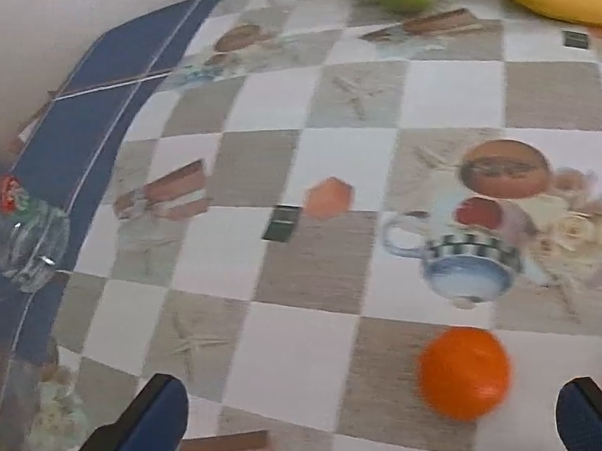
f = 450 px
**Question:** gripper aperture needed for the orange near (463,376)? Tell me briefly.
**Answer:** Around 3.7 cm, I'd say.

